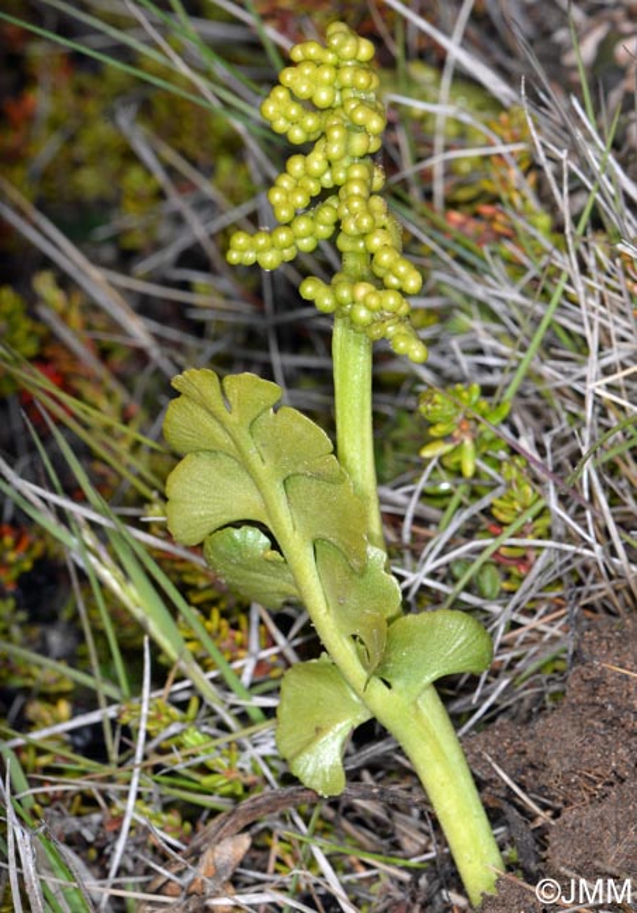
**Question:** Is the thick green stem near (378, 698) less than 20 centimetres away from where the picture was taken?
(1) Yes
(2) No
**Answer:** (1) Yes

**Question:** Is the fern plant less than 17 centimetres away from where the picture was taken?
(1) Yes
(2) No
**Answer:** (1) Yes

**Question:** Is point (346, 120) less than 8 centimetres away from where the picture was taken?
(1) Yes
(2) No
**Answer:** (2) No

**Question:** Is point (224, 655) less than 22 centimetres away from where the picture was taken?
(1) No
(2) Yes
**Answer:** (2) Yes

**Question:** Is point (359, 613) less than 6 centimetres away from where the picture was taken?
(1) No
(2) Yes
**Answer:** (1) No

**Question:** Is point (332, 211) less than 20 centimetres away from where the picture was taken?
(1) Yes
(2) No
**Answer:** (1) Yes

